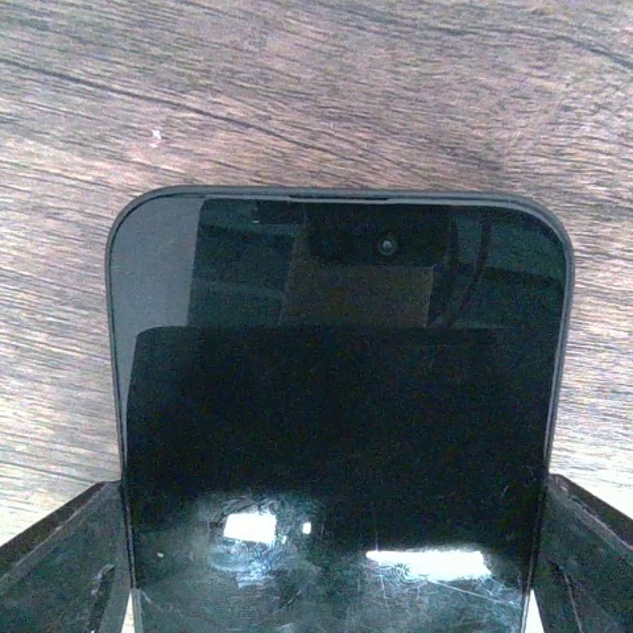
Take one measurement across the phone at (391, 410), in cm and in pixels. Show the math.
Physical size ≈ 7.2 cm
Edge pixels: (118, 410), (554, 410)
Size in the image = 554 − 118 = 436 px
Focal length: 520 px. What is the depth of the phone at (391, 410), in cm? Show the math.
Depth = focal length × physical size ÷ size in the image = 520 × 7.2 ÷ 436 = 8.6 cm
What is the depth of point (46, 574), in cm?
6.7
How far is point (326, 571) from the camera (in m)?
0.090
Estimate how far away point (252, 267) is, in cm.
8.0
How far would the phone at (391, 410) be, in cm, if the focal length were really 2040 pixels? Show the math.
Depth = focal length × physical size ÷ size in the image = 2040 × 7.2 ÷ 436 = 33.7 cm
